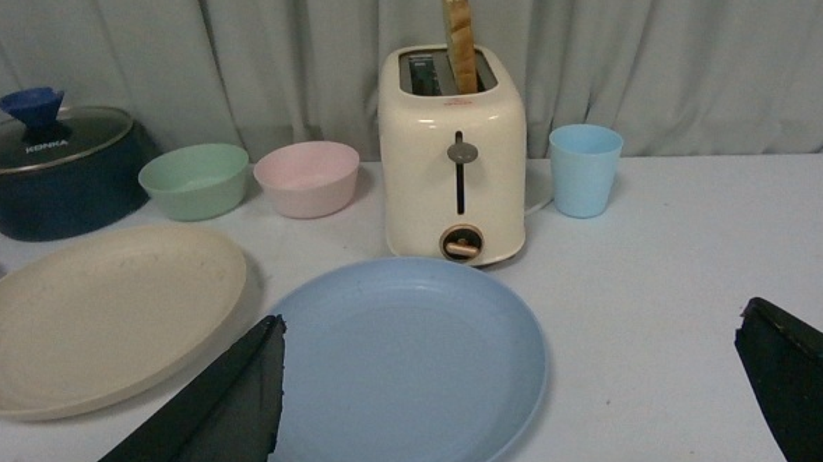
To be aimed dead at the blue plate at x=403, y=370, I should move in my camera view down.
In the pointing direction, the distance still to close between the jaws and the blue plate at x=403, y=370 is 0.222 m.
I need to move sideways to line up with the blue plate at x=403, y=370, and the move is 0.040 m left.
